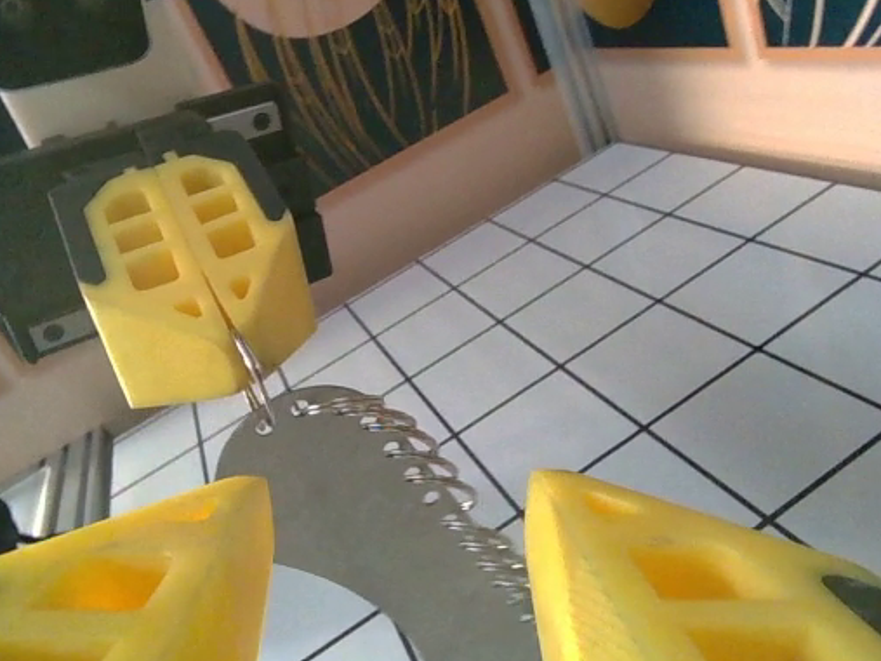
Work out how the tool tip must move in its own frame to touch the grey metal tag.
Answer:
Left by 0.5 centimetres / down by 5.0 centimetres / forward by 4.4 centimetres.
